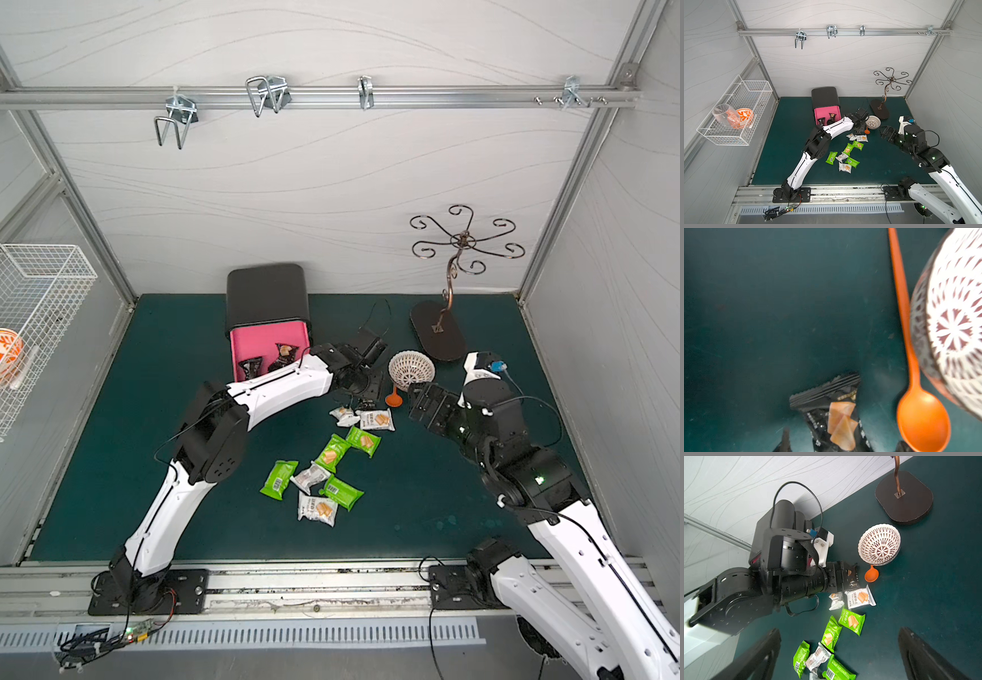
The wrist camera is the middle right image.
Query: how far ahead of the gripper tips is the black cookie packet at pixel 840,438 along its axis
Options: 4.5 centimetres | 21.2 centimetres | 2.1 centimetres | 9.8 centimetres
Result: 2.1 centimetres
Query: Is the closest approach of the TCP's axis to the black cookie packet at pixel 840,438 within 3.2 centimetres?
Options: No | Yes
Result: Yes
